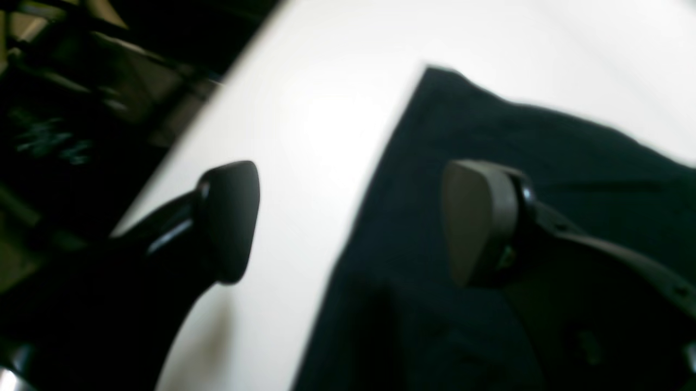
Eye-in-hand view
Next: the spot at 447,302 or the shirt located at 544,153, which is closer to the camera? Answer None if you can't see it.

spot at 447,302

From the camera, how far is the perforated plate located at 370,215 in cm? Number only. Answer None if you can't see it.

None

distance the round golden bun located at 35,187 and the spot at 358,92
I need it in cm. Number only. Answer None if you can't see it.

None

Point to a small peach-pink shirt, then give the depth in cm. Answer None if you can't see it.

None

